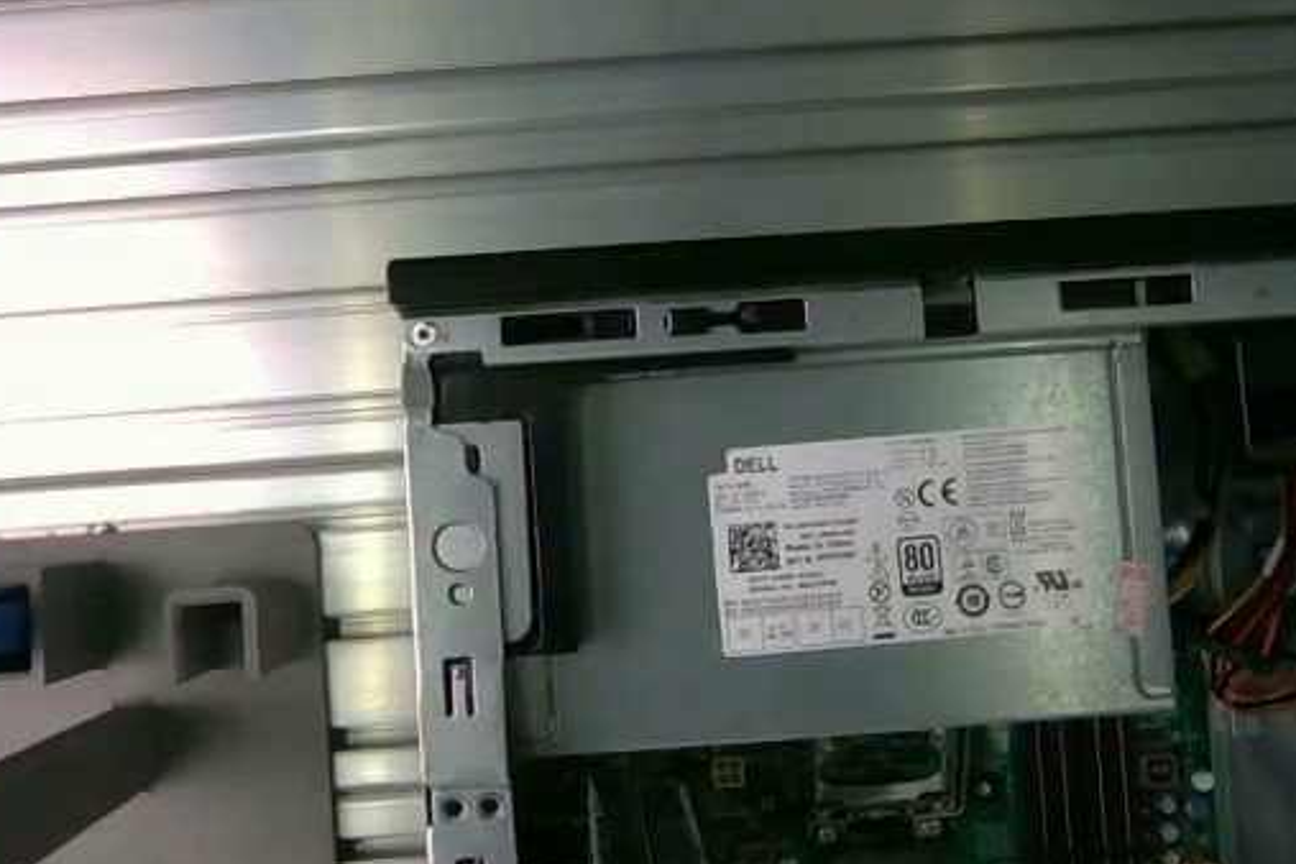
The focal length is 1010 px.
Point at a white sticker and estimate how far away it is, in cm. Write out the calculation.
Pixel: (926, 538)
Endpoints: (713, 555), (1082, 524)
Size in the image = √((1082 - 713)² + (555 - 524)²) = 370 px
Real size ≈ 7.7 cm
Distance from the camera = focal length · real size / size in the image = 1010 · 7.7 / 370 = 21.0 cm
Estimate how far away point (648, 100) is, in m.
0.374
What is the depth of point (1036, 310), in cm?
20.1
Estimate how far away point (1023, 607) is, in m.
0.208
